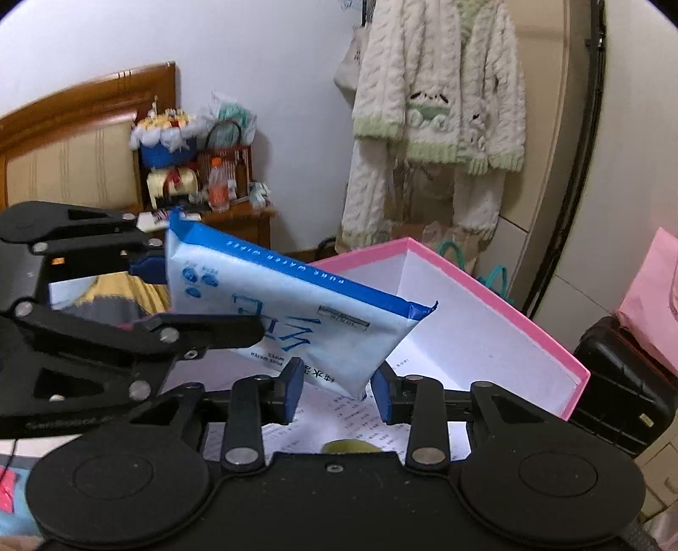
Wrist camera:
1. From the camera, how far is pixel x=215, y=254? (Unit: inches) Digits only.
4.9
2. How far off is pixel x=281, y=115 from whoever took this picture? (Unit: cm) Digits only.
113.9
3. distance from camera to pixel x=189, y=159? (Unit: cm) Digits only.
94.7
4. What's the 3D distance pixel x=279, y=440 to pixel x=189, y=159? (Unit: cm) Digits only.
103.4
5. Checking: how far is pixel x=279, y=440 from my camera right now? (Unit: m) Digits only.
0.233
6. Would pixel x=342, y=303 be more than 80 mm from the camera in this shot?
yes
